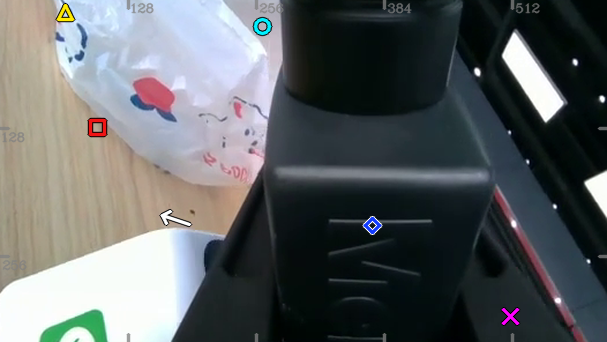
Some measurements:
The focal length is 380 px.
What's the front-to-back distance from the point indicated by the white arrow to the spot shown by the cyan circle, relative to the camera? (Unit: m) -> ~0.169 m
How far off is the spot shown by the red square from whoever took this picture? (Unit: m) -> ~0.203 m
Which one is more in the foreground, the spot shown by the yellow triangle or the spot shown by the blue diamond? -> The spot shown by the blue diamond
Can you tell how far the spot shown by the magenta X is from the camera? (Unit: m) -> ~0.069 m
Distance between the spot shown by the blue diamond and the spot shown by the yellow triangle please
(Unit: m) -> ~0.186 m
